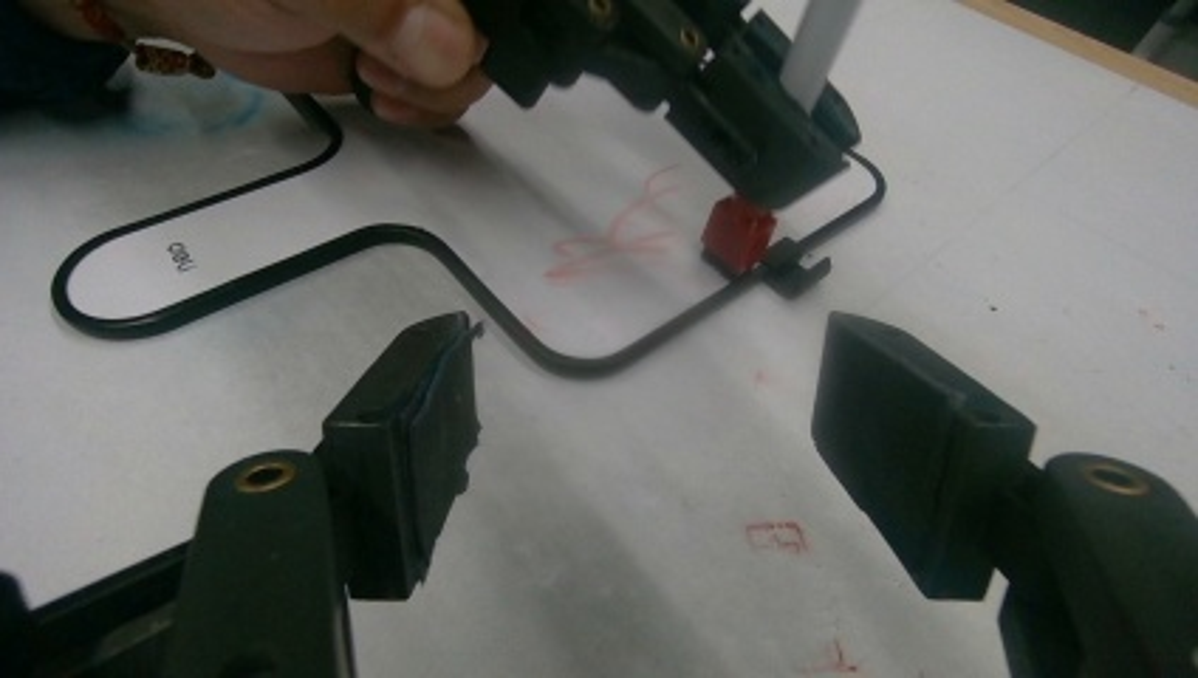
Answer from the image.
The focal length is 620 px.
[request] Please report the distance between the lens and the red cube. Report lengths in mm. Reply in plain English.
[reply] I'd say 178 mm.
